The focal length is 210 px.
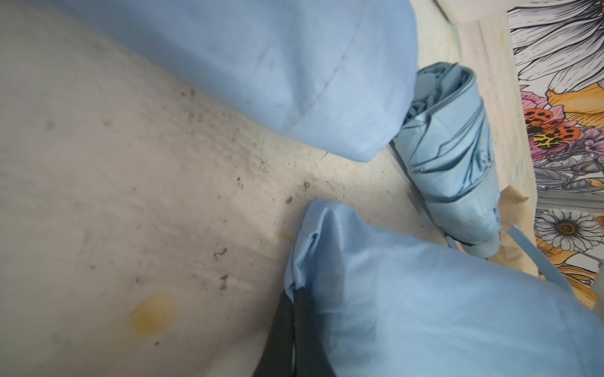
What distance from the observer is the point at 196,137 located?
0.073 metres

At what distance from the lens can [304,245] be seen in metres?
0.094

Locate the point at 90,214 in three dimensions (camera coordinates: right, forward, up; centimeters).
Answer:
(-5.6, 5.8, -0.8)

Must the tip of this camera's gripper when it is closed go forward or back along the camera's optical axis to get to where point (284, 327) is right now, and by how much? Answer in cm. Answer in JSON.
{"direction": "back", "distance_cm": 2.5}

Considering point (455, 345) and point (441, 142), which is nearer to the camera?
point (455, 345)

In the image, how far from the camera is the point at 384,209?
5.61 inches

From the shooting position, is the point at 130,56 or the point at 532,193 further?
the point at 532,193

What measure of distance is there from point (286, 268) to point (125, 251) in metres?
0.059

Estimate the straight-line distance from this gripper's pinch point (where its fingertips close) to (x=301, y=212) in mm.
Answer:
38

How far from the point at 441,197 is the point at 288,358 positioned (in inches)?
5.20

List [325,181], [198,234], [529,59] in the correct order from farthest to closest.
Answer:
[529,59], [325,181], [198,234]

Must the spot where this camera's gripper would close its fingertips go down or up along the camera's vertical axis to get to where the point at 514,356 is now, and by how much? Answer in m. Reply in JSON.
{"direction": "down", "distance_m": 0.023}

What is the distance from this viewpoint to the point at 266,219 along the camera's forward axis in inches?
3.54

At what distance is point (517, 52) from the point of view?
1.302 feet

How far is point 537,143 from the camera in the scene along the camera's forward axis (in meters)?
0.539

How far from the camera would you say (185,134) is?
7.1 centimetres

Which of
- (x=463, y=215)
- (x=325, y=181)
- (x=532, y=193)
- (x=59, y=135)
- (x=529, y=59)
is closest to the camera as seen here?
(x=59, y=135)

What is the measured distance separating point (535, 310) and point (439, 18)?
0.207 meters

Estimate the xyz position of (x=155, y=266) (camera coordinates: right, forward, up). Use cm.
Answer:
(-4.4, 6.7, -2.5)

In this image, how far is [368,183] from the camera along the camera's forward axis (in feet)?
0.430

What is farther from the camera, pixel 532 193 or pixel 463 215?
pixel 532 193

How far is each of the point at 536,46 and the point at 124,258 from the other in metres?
0.626

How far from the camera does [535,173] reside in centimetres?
62.3

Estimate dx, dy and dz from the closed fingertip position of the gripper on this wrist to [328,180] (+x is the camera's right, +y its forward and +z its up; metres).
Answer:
(0.017, 0.015, 0.052)

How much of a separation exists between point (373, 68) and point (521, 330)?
12.8cm

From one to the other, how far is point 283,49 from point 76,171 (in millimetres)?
62

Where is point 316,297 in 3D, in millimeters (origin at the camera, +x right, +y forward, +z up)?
(9, 88, -45)
